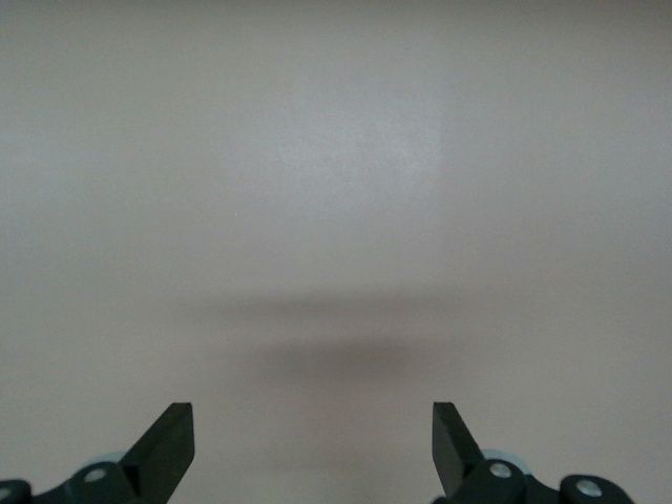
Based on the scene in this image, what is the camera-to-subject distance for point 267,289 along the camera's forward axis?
540 millimetres

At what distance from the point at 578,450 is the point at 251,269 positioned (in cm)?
51.3

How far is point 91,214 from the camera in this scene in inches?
21.03

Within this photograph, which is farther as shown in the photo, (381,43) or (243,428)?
(243,428)

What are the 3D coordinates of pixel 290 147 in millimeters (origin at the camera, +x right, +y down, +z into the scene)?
(-62, -139, 518)

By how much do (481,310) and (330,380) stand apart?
22.4 centimetres

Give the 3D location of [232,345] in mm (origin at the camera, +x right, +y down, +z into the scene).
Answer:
(-144, 121, 550)

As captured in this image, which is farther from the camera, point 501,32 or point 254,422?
point 254,422

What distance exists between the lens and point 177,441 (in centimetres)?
13.7

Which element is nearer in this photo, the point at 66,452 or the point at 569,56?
the point at 569,56

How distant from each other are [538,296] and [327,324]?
28.3 cm

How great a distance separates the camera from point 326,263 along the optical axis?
1.754 feet

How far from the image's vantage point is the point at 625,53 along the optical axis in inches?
19.87

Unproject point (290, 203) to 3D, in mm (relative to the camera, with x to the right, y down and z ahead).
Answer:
(-63, -69, 526)

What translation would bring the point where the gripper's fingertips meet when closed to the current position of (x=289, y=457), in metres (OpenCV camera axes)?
(-0.060, 0.219, 0.402)

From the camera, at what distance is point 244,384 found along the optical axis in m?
0.556

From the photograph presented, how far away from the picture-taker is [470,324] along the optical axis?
542 millimetres

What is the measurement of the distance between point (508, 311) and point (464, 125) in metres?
0.250

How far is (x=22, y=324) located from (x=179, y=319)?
0.217 meters

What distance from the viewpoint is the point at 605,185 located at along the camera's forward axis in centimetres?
52.1

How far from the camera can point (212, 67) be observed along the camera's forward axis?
1.679 feet

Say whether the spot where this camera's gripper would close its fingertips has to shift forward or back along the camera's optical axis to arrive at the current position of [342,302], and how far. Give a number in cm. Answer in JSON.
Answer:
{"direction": "forward", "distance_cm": 37.6}

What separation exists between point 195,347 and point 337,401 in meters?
0.207

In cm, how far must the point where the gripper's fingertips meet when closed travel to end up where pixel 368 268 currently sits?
37.6

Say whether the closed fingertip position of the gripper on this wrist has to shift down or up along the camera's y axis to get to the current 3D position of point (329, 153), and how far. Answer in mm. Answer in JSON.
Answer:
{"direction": "up", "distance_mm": 193}
